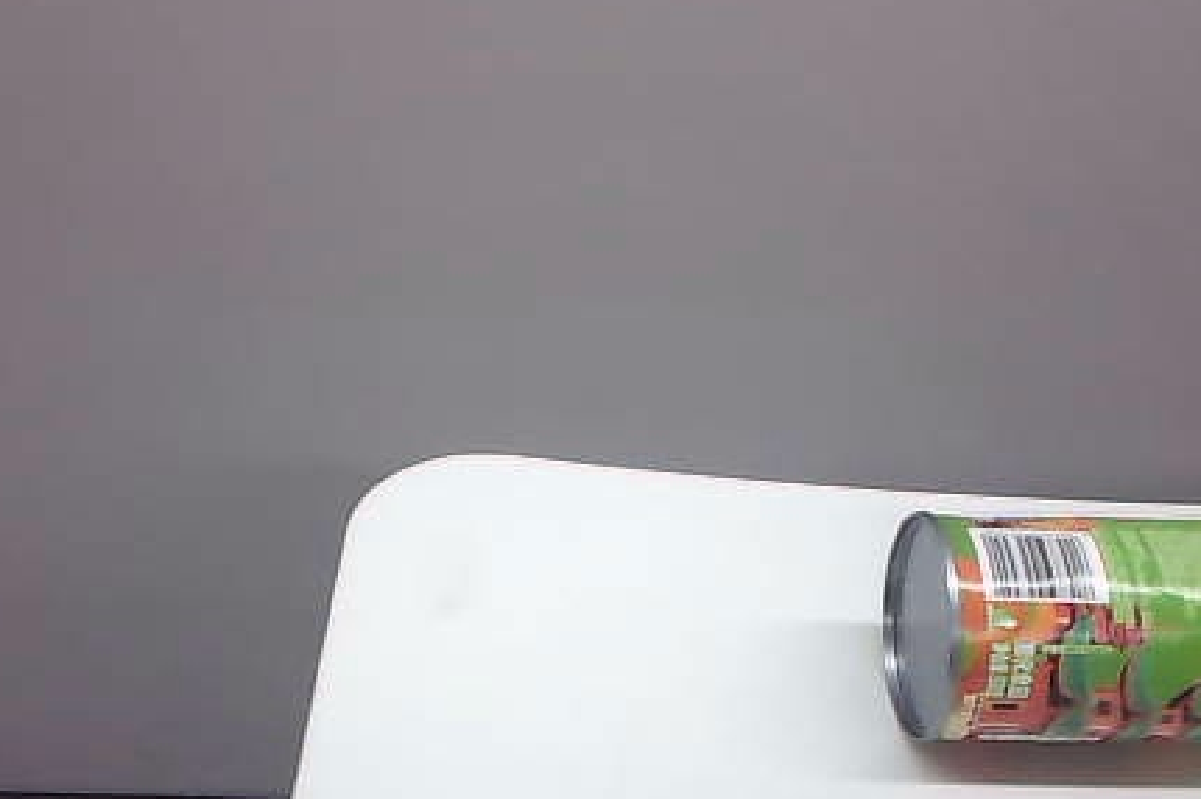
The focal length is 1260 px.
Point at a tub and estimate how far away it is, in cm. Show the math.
Location: (1196, 632)
Opposite edges: (1177, 739), (1180, 521)
Size in the image = sqrt((1180 - 1177)^2 + (739 - 521)^2) = 218 px
Actual size: about 6.0 cm
Depth = focal length * actual size / size in the image = 1260 * 6.0 / 218 = 34.7 cm
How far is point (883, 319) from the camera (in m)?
0.825
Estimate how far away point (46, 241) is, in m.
0.792
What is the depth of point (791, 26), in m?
0.699
